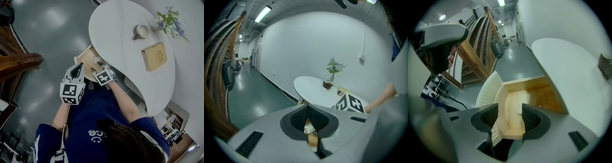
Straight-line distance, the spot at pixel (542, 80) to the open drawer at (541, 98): 4.0 inches.
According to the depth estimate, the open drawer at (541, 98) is 9.0 inches from the camera.
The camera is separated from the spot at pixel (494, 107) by 3.1 inches.
